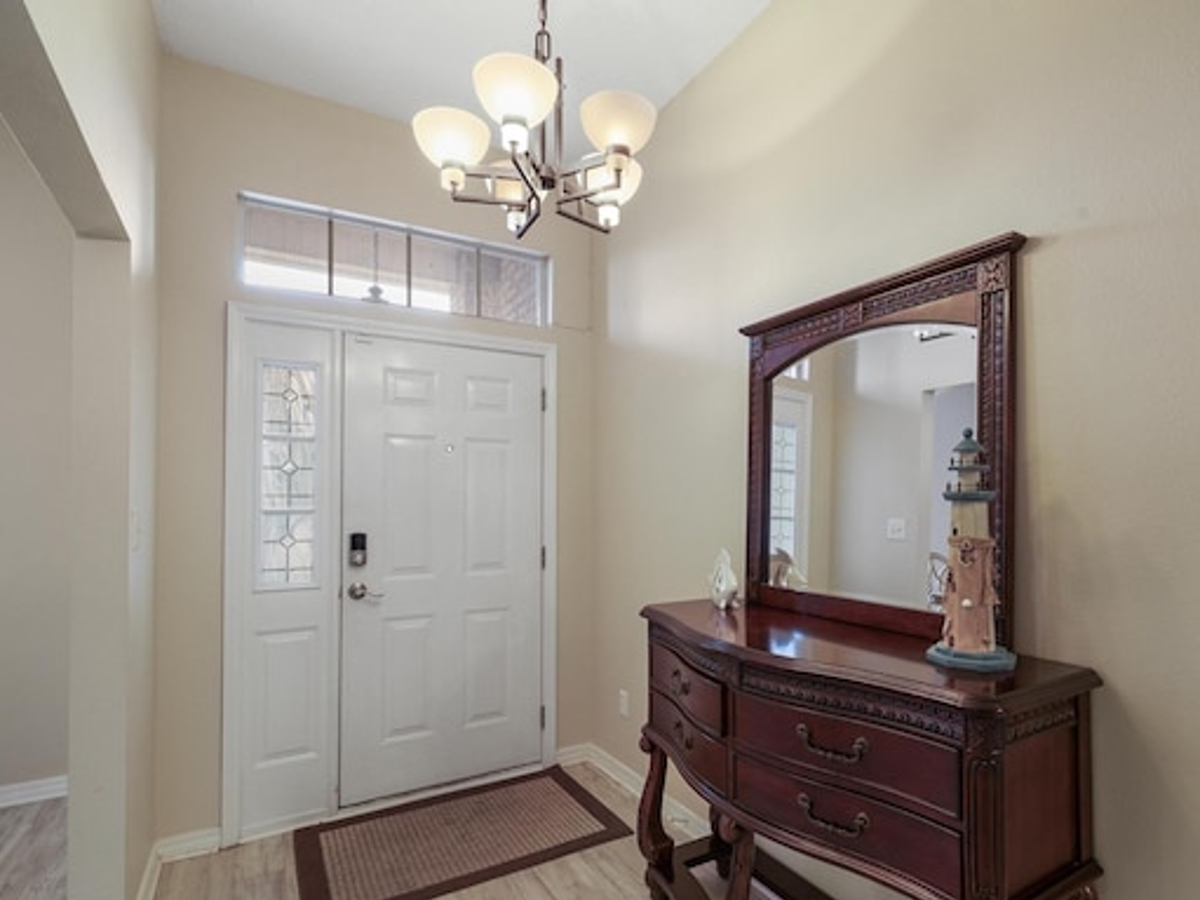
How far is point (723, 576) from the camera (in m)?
2.082
